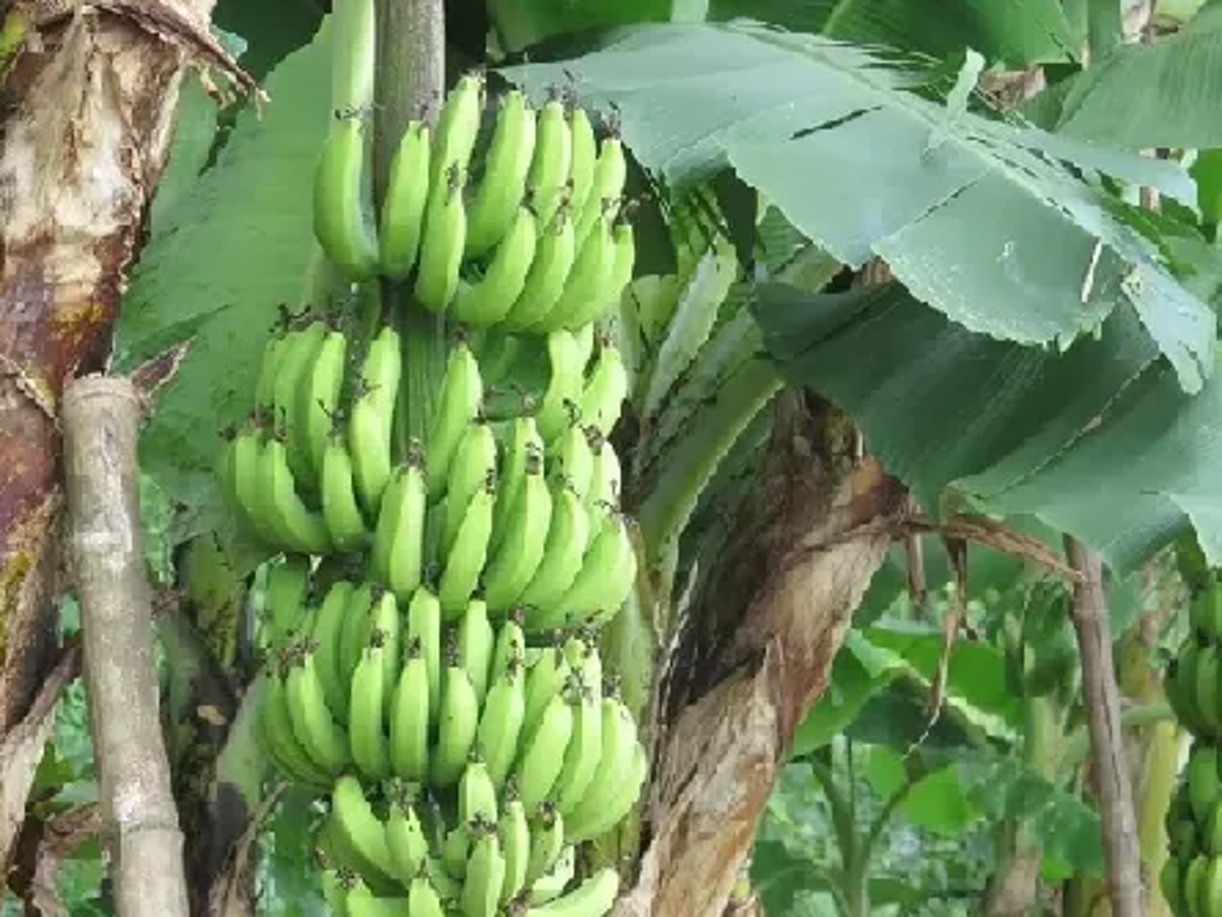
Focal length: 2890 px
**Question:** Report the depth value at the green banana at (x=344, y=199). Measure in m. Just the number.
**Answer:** 2.46

